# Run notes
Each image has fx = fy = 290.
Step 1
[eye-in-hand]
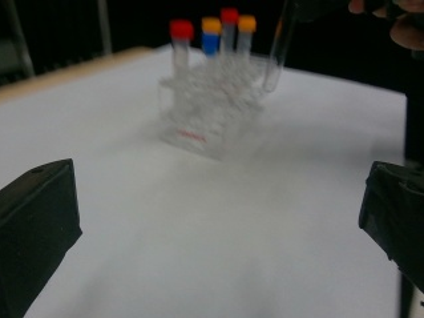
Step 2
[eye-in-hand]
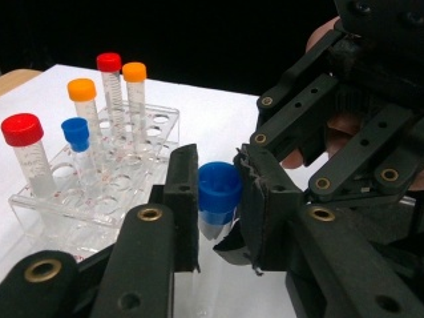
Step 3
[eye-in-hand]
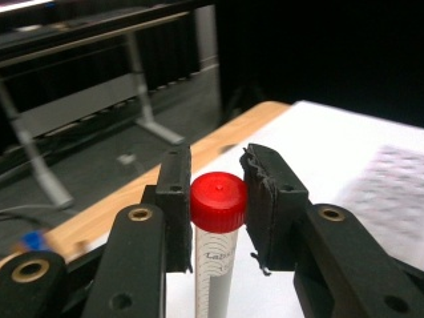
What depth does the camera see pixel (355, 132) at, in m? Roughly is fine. 0.59m
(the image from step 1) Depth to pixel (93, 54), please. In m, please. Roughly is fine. 2.49m
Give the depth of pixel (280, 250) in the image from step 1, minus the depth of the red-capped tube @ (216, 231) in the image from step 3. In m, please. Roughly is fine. 0.13m
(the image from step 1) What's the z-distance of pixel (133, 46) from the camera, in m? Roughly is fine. 1.50m
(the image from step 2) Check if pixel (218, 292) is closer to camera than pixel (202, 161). yes
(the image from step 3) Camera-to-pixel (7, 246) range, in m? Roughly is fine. 1.20m
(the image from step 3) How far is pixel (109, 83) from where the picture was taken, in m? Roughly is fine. 1.71m
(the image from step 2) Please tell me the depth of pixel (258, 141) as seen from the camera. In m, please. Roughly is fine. 0.14m
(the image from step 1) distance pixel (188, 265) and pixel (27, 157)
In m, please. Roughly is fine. 0.21m
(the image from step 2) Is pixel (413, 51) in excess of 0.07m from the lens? yes
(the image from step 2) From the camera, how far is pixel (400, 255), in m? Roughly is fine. 0.07m
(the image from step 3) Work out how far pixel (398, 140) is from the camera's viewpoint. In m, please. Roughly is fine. 0.56m
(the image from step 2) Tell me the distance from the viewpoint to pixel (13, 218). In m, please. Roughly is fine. 0.26m
